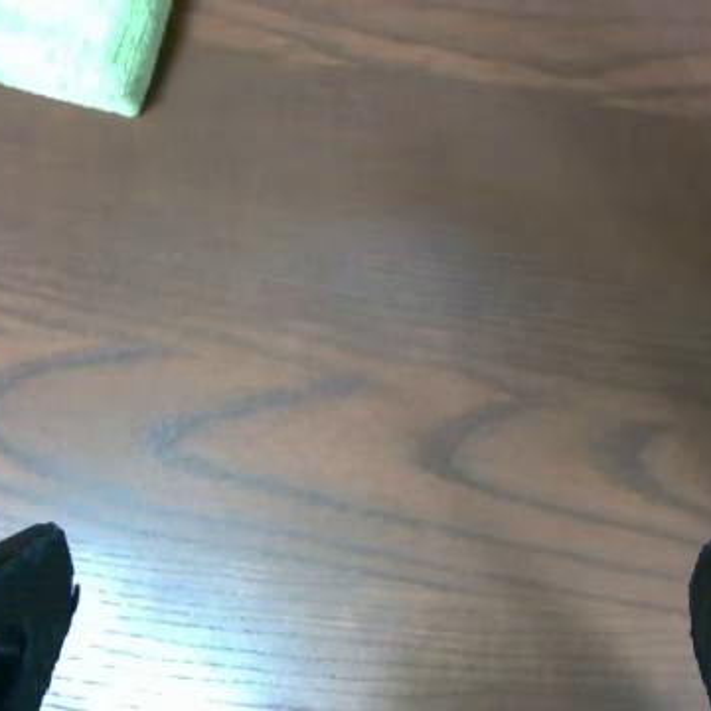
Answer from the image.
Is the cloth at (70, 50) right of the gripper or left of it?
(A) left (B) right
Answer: A
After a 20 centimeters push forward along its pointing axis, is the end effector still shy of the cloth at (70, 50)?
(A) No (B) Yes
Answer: B
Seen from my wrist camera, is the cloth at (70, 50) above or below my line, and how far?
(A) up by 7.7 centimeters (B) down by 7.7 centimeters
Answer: A
